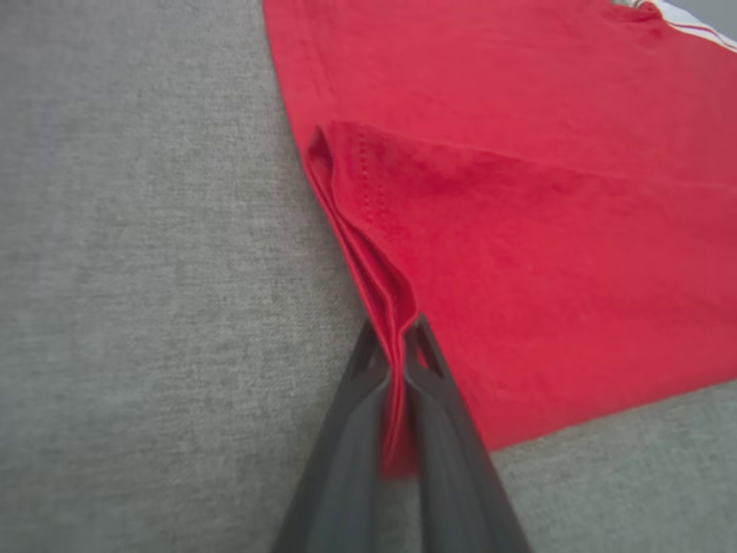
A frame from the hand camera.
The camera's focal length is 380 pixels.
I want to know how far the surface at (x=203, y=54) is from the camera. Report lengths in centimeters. 14 cm, roughly.
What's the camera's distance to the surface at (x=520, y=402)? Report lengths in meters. Estimated at 0.10 m.
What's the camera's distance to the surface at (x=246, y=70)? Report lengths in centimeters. That's 14 cm.
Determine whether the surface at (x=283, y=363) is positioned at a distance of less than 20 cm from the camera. Yes
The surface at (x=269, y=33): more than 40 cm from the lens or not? No
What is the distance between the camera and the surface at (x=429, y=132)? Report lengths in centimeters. The camera is 14 cm from the surface at (x=429, y=132).
